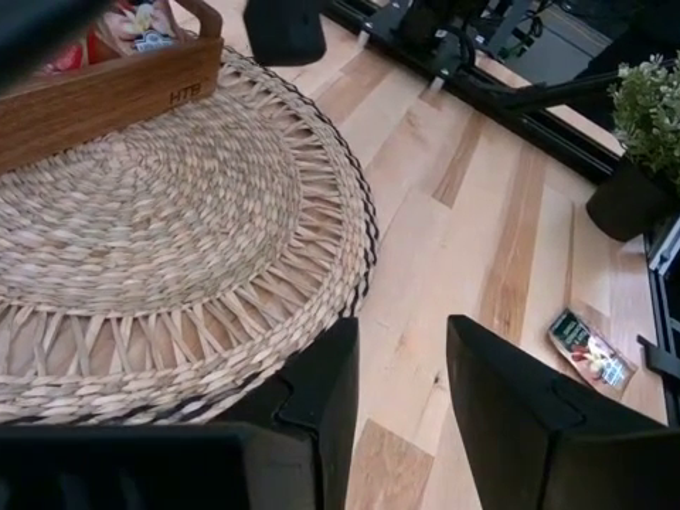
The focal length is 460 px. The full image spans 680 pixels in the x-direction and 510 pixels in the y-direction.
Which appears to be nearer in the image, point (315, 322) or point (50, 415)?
point (50, 415)

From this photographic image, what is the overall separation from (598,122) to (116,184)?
63.1cm

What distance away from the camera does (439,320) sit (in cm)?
33.1

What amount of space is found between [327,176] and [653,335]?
0.339 m

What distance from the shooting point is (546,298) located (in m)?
0.391

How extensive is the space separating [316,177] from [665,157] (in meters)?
0.322

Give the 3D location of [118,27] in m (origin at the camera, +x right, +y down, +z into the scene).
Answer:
(-0.147, -0.152, 0.312)

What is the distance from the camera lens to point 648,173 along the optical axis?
43.3 cm

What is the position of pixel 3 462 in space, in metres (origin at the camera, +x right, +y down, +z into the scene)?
(-0.026, 0.016, 0.036)

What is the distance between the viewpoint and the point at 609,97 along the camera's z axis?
1.612 feet

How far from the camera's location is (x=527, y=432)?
0.210 ft

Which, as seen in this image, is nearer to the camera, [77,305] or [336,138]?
[77,305]

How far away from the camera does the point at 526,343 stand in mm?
348

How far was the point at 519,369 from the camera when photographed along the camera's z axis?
75mm

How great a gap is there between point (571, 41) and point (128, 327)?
12.478 feet

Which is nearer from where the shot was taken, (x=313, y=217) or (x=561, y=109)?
(x=313, y=217)

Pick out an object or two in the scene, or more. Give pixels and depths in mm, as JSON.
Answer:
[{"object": "loose sachet", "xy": [588, 347], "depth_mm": 363}]

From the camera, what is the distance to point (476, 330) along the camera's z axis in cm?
9.4
